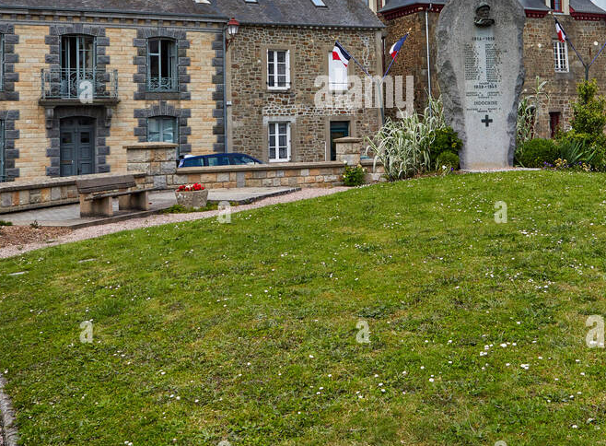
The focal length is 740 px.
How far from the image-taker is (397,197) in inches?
478

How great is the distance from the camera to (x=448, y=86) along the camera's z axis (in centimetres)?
1530

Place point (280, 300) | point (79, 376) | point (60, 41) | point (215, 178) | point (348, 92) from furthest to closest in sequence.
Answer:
1. point (348, 92)
2. point (60, 41)
3. point (215, 178)
4. point (280, 300)
5. point (79, 376)

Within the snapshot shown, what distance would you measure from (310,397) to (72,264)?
6304 millimetres

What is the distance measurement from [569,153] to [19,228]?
36.2 feet

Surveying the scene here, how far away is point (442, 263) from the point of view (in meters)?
7.97

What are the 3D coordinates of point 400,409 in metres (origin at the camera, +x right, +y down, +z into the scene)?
(0.62, 1.16, 4.75)

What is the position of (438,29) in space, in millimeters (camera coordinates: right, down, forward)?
(2907, -4127, 15293)

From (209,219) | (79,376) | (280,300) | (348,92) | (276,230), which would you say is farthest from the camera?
(348,92)

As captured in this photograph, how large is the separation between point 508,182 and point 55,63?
18.6 m

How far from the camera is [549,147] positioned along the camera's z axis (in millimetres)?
15152

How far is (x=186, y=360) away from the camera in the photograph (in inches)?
238

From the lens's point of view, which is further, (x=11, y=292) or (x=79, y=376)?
(x=11, y=292)

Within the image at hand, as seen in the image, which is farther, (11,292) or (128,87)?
(128,87)

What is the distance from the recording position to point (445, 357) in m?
5.50

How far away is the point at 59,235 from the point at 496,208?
26.3 ft

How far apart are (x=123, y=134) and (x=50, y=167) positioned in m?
2.67

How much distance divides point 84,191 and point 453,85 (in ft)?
25.8

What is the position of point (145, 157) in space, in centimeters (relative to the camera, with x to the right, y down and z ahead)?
(-397, -171, 1907)

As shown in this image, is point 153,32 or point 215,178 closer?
point 215,178

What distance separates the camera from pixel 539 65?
3496cm

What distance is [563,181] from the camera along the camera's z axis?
38.9 feet

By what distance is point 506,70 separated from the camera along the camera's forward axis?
1531cm
